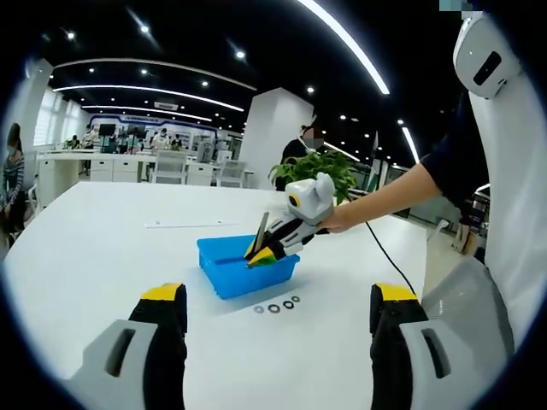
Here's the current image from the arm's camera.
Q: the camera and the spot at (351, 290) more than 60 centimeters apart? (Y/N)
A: N
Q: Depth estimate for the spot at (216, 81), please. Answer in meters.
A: ~3.341 meters
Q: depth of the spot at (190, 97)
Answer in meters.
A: ~4.139 meters
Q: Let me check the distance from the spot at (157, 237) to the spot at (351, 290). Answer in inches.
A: ~17.9 inches
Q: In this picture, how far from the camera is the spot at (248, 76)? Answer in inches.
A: ~118.6 inches
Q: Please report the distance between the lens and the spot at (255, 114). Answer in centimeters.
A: ~357.7 centimeters
